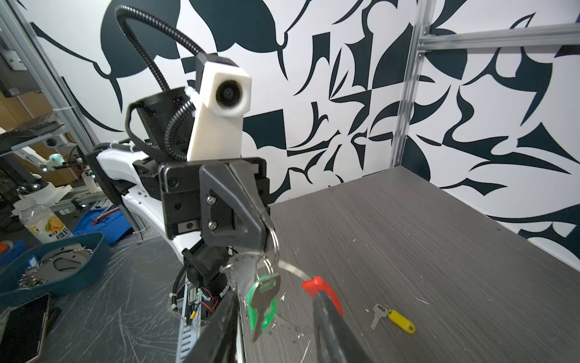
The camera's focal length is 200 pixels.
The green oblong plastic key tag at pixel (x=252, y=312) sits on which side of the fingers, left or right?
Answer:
Left
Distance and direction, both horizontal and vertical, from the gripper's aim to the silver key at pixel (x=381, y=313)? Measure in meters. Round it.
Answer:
Right 0.22 m, then down 0.32 m
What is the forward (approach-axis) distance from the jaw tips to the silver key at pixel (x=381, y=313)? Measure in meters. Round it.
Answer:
Around 0.19 m
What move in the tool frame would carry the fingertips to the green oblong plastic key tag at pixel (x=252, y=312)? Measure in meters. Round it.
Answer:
Left 0.01 m, then down 0.04 m, then forward 0.02 m
